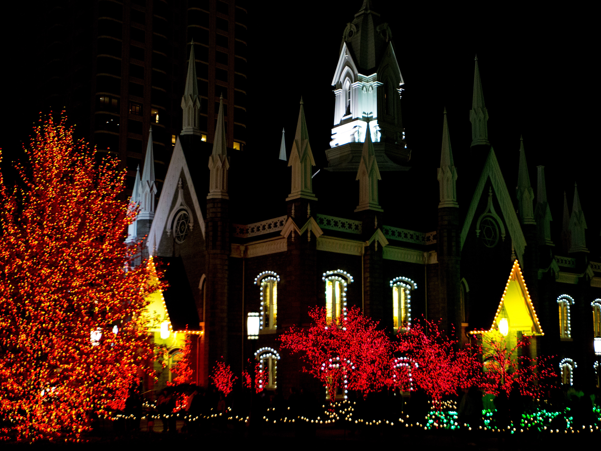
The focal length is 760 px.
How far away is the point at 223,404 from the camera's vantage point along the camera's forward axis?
33.4 metres

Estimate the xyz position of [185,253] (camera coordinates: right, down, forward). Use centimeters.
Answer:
(-673, 162, 4453)

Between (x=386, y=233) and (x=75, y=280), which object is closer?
(x=75, y=280)

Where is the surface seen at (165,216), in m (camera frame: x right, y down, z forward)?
(-8.32, -0.57, 47.16)

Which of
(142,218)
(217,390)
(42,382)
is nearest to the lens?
(42,382)

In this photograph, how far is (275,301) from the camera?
40.2 meters

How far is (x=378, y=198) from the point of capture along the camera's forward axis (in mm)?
43265

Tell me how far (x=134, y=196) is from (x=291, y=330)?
19393 millimetres

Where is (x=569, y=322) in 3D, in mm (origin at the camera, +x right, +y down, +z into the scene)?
(18204, 6598, 51588)

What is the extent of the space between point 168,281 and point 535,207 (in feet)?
83.4

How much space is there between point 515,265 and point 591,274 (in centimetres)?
1345

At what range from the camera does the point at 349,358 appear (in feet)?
124

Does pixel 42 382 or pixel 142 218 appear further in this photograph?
pixel 142 218

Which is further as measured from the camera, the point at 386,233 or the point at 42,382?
the point at 386,233

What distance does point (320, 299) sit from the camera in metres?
39.2

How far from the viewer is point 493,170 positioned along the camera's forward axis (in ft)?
158

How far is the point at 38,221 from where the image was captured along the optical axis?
24704 mm

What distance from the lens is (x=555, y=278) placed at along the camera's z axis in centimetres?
4994

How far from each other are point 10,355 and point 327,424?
572 inches

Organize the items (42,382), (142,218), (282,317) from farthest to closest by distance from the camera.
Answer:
(142,218) > (282,317) > (42,382)

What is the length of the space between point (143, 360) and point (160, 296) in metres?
16.9

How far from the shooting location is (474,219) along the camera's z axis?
4609 centimetres

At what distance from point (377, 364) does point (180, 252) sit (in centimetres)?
1469
